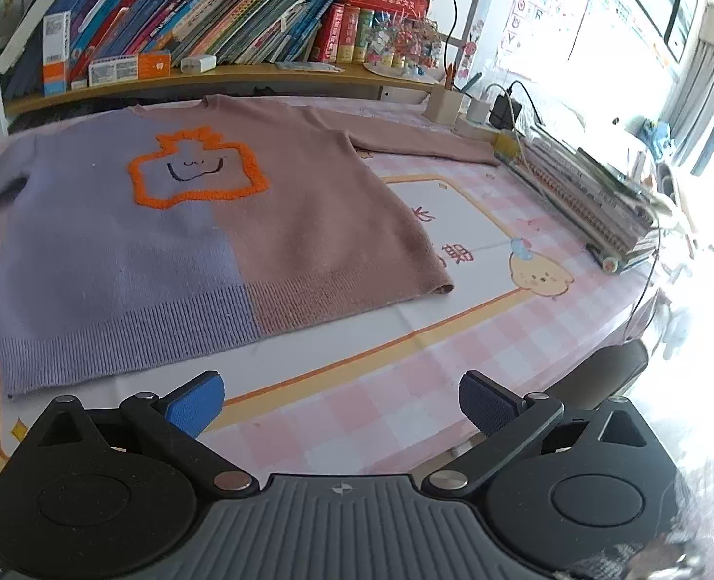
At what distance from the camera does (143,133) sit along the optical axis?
1.200 feet

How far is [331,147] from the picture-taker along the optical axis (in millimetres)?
418

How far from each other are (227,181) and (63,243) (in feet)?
0.542

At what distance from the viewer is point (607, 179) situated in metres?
0.434

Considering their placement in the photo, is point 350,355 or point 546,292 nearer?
point 350,355

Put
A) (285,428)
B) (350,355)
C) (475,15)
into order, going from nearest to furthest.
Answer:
1. (285,428)
2. (350,355)
3. (475,15)

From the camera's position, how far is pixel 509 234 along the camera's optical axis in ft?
1.288

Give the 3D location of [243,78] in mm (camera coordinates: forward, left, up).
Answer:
(536, 192, 367)

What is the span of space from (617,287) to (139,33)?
2.694 feet

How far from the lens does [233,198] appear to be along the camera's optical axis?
0.307 m

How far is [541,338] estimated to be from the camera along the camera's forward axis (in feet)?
0.930

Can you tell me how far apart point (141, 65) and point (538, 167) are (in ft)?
2.137

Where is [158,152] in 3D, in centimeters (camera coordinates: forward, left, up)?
(34.0, 21.7, 15.1)

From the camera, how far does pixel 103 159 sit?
310 millimetres

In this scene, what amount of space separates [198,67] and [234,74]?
0.065m

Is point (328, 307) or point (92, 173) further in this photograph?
point (92, 173)

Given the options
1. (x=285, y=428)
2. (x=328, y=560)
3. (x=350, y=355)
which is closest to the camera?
(x=328, y=560)

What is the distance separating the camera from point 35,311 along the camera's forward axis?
17.3 cm

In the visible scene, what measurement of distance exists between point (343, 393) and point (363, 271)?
0.103m

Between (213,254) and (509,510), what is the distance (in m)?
0.246

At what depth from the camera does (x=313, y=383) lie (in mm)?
210

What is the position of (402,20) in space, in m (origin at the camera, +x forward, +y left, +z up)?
(0.613, -0.103, 0.562)

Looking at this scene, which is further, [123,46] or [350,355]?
[123,46]
